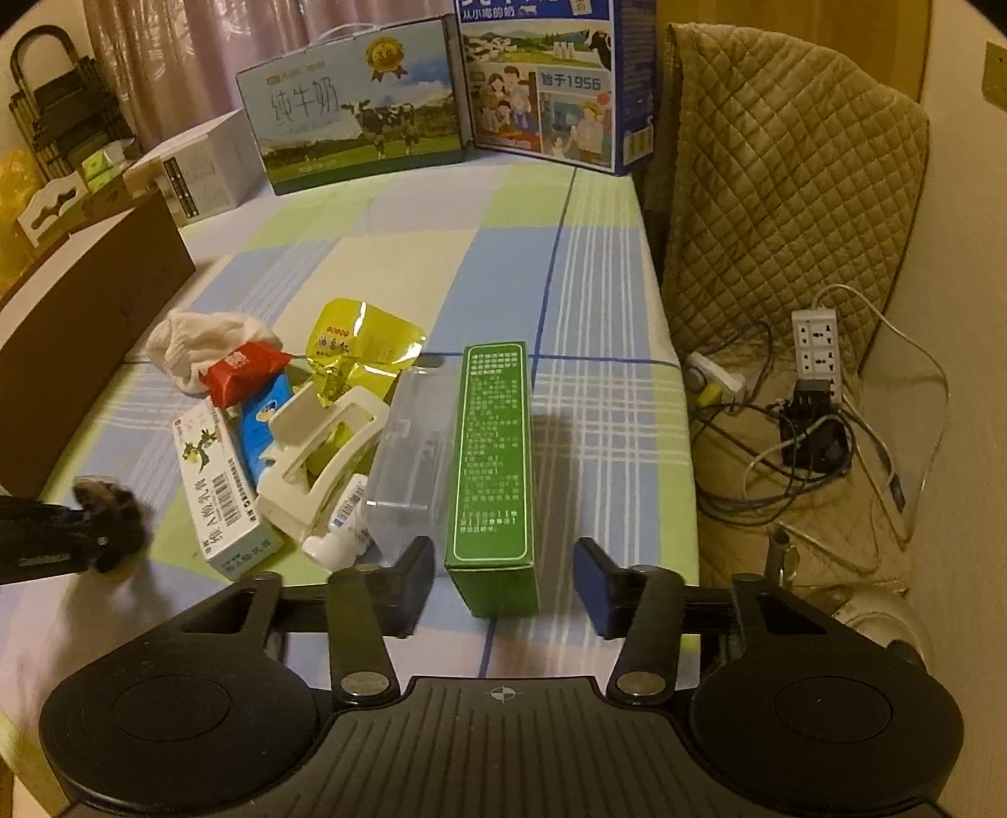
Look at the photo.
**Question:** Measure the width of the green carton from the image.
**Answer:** about 3 cm

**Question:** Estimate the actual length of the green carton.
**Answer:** about 12 cm

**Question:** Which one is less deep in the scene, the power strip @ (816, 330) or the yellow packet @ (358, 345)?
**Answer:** the yellow packet

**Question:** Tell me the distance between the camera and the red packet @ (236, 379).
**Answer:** about 27 cm

